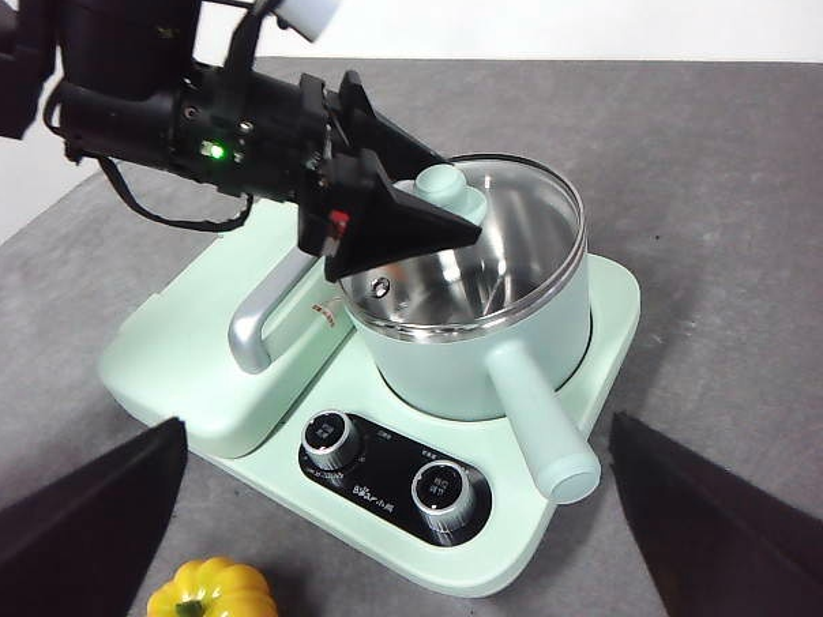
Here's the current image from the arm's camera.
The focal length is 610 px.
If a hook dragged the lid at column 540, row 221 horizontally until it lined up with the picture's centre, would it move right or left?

left

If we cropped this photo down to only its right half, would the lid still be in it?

yes

